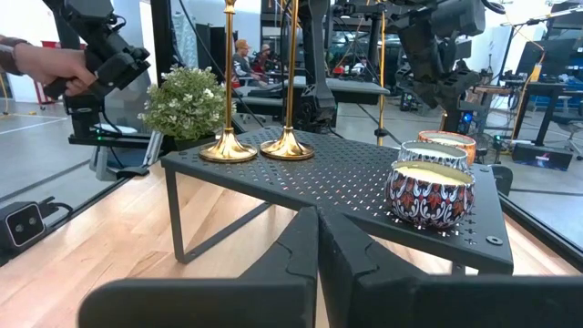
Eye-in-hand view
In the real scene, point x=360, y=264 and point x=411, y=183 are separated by 6.2 inches, point to point.
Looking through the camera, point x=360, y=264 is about 2.5 inches away.
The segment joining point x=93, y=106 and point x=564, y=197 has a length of 145.6 inches.
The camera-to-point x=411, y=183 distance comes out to 8.0 inches.
